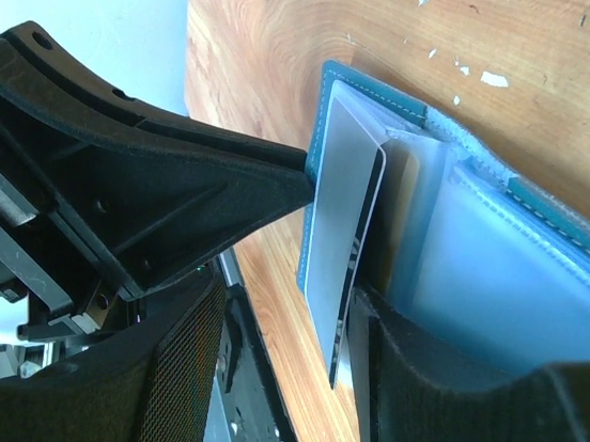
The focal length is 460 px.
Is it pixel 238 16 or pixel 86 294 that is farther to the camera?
pixel 238 16

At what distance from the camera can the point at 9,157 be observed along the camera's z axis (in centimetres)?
14.5

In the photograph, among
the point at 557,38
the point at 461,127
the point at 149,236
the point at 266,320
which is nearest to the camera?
the point at 557,38

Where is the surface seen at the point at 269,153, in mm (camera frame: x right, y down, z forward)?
(-10, -27, 183)

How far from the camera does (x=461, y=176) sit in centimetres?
10.5

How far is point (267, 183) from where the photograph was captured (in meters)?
0.178

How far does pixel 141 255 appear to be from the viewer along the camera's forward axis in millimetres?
181

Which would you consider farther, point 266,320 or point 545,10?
point 266,320

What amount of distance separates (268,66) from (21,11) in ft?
1.411

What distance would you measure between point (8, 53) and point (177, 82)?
0.506 m

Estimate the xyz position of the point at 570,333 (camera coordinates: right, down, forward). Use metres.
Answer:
(0.049, 0.020, 0.080)

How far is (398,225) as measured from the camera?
0.402ft

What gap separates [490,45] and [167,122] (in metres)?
0.117

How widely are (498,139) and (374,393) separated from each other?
0.215 ft

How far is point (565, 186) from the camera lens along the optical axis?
0.091 m

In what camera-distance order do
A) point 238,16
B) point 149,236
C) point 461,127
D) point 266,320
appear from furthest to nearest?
point 238,16
point 266,320
point 149,236
point 461,127

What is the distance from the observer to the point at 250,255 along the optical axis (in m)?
0.321

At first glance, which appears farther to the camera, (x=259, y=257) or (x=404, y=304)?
(x=259, y=257)

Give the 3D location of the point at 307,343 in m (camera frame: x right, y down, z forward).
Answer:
(0.006, 0.061, 0.229)

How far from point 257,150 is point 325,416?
4.95 inches

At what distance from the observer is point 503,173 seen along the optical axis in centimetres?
9.9

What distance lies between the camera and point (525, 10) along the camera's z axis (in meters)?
0.098

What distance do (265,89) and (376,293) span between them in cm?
18.5
